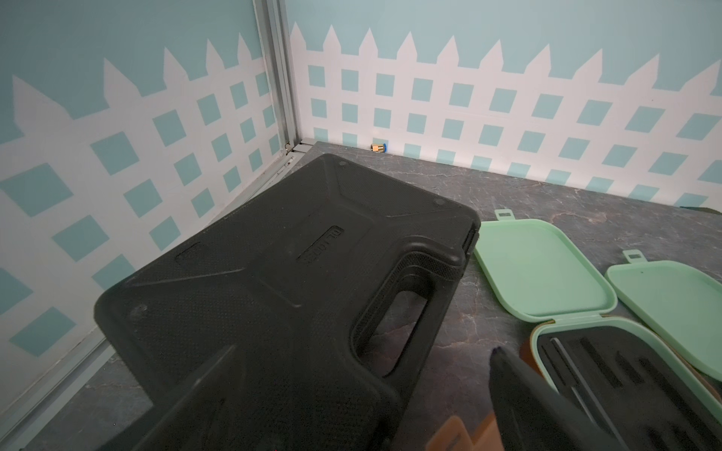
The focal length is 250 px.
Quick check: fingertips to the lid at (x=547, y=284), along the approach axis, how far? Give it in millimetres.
Roughly 116 millimetres.
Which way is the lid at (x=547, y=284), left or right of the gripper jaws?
The lid at (x=547, y=284)? right.
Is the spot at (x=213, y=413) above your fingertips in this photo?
No.
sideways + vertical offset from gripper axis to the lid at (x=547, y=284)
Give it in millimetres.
The gripper should go 167 millimetres right and 64 millimetres down.
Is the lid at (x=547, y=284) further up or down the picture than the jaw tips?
The lid at (x=547, y=284) is further up in the picture.
